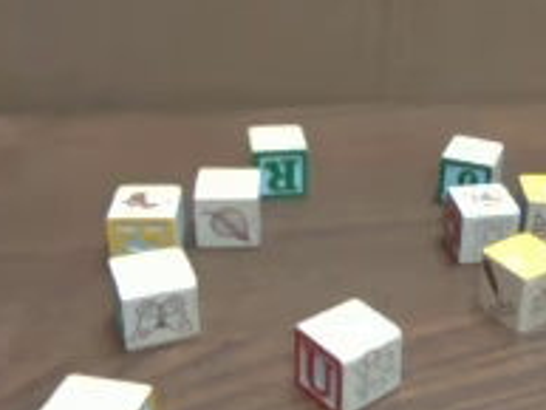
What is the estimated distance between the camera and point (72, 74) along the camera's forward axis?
627 mm

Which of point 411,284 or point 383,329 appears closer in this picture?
point 383,329

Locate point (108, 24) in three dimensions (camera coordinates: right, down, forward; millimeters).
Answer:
(-96, -112, 612)

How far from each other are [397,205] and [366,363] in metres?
0.172

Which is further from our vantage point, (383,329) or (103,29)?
(103,29)

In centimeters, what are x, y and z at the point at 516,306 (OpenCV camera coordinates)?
(10.8, 4.6, 39.9)

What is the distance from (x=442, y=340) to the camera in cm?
40.3

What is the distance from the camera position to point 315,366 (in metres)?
0.366

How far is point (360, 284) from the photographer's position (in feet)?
1.459

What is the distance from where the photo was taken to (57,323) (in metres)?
0.428

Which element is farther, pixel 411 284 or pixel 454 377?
pixel 411 284

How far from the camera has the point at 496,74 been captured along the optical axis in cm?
64.7

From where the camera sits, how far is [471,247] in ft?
1.482

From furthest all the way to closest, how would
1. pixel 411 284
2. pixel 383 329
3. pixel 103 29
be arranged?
pixel 103 29 → pixel 411 284 → pixel 383 329

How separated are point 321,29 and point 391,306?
0.834ft

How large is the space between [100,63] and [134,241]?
205mm

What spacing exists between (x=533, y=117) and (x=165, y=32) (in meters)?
0.248

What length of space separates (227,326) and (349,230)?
3.96 inches

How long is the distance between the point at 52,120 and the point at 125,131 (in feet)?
0.160

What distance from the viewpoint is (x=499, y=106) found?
2.100 feet

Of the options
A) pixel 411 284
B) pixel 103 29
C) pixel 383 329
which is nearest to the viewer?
pixel 383 329

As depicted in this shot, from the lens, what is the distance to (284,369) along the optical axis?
39.4 cm

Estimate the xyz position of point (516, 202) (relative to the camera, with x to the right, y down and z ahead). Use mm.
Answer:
(128, -2, 473)
